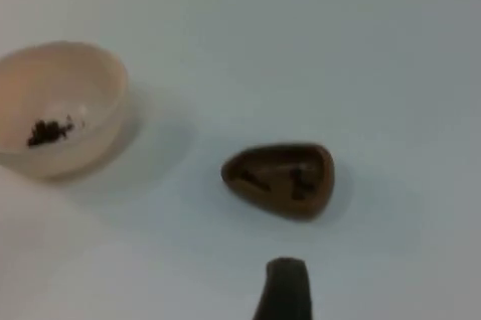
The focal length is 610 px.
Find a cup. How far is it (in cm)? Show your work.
Pixel: (280, 178)
Endpoints: (226, 184), (333, 180)
Span in pixels = sqrt((333 - 226)**2 + (184 - 180)**2) = 107 px
Real span ~ 8.9 cm
Distance from the camera = focal length * real span / span in pixels = 610 * 8.9 / 107 = 50.7 cm
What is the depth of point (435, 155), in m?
0.541
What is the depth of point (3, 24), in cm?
73.7
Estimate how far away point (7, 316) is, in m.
0.454
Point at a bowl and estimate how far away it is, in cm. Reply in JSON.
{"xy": [44, 107], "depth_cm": 59.7}
